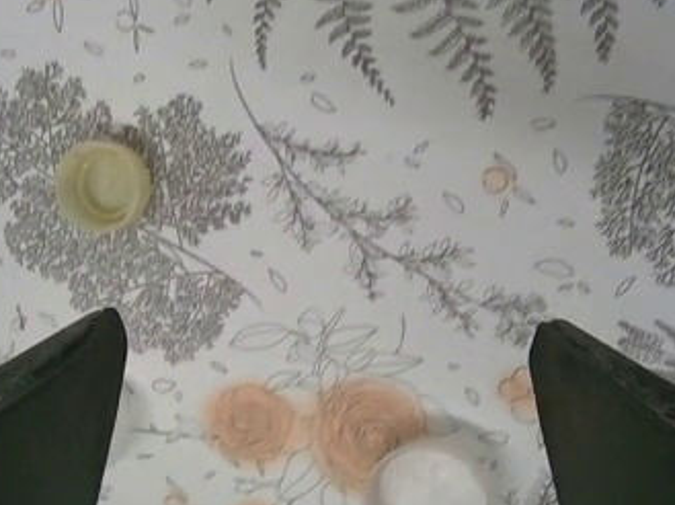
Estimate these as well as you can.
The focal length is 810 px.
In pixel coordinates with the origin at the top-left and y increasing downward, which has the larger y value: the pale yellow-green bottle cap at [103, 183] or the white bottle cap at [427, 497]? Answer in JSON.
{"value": "the white bottle cap"}
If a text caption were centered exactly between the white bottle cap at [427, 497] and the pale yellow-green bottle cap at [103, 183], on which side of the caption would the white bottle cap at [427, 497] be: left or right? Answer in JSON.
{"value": "right"}
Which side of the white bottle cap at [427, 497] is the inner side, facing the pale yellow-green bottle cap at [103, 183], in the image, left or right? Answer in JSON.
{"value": "left"}
